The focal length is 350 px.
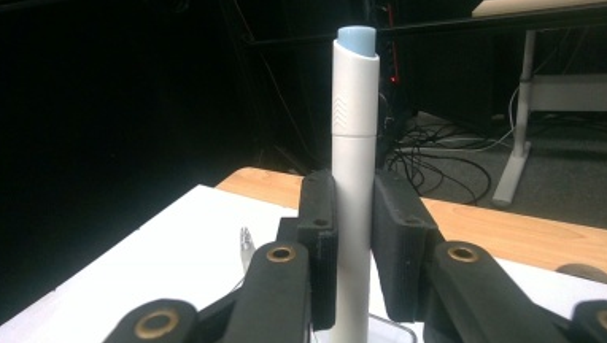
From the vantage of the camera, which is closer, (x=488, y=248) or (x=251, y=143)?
(x=488, y=248)

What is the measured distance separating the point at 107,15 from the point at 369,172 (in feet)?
3.705

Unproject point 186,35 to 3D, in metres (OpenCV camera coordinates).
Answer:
(-0.386, -0.450, 1.161)

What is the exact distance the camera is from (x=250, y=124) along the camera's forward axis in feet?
4.544

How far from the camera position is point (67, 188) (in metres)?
0.924

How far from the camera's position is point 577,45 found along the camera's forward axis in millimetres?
1459

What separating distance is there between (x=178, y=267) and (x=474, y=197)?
1.366m

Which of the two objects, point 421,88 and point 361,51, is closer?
point 361,51

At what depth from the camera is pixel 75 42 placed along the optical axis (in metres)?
0.920

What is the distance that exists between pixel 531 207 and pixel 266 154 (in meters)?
1.082

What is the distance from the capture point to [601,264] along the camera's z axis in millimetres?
322

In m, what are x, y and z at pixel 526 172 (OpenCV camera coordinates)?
(1.010, 0.003, 1.515)

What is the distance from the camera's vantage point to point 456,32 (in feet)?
2.812

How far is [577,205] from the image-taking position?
4.187 ft

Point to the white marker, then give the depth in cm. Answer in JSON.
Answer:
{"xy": [355, 184], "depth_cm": 9.5}

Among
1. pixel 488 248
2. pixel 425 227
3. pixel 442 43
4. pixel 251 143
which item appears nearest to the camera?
pixel 425 227

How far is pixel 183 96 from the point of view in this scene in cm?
116.5

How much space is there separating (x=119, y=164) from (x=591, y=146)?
1.984 metres
